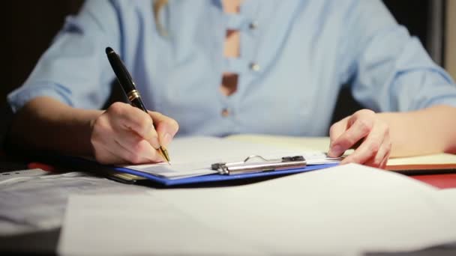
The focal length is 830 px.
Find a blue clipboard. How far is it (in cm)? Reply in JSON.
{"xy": [191, 179], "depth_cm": 77.2}
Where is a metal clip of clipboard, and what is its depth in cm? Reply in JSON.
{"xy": [259, 165], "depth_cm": 80.2}
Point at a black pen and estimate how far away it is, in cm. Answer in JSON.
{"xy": [130, 89], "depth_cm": 91.0}
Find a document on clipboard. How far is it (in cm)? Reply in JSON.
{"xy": [228, 159], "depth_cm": 87.0}
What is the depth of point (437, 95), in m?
1.201
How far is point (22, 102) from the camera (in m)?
1.183
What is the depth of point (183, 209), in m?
0.687
